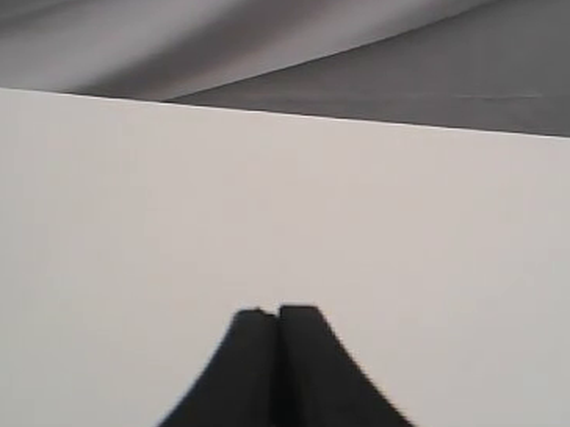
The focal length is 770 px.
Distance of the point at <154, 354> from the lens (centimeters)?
41.2
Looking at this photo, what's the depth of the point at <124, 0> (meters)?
1.171
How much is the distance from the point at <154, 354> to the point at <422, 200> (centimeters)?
24.4
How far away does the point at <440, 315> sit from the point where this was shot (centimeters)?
44.8
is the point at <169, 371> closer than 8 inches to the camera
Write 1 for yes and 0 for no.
0
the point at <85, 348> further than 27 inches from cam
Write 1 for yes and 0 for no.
0
